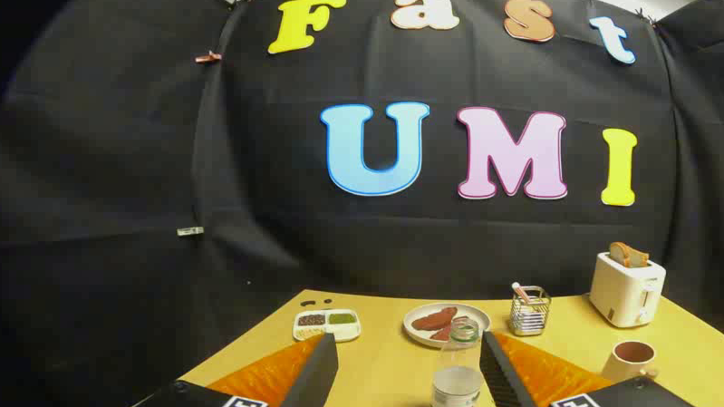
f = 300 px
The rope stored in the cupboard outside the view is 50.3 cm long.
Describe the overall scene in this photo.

A gripper with orange and black fingers reaches toward a clear bottle on a table. Around it are a divided dish, a plate of reddish-brown food, a wire basket, a mug and a white toaster with bread in it. Behind the table hangs a black cloth with large colourful letters on it.

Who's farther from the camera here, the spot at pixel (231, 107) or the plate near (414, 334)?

spot at pixel (231, 107)

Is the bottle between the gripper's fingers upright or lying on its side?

Upright

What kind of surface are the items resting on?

A yellowish tabletop

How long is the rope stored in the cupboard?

50.3 cm

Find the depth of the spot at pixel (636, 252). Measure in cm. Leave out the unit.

48.9

